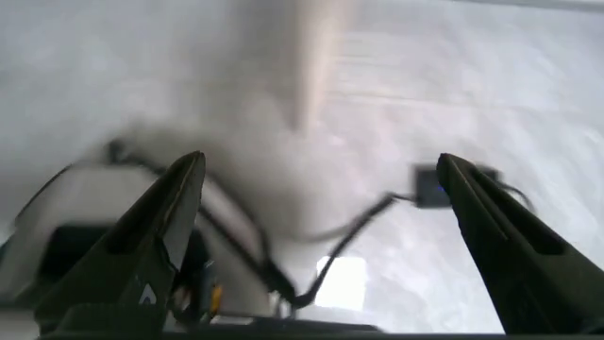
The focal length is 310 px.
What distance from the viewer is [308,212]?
767 mm

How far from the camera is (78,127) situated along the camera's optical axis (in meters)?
0.78

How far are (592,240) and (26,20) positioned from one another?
155.9cm

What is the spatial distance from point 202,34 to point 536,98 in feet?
2.94

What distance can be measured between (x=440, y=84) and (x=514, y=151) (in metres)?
0.26

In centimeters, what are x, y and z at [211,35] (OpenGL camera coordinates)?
(-23.4, 34.7, -80.2)

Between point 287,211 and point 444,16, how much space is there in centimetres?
66.8

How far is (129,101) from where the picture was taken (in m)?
0.79

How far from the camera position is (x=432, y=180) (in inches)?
30.36

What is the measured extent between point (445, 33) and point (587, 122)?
0.44m

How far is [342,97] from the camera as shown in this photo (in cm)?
79.5

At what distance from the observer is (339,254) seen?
75.8cm

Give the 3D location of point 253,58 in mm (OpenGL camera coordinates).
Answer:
(-124, 285, -797)

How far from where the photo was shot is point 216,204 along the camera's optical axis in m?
0.76

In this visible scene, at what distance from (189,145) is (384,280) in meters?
0.59

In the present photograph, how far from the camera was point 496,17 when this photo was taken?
0.83 metres

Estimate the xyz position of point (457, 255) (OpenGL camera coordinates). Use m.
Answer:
(0.391, -0.219, -0.770)

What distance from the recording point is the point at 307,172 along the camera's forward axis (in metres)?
0.78
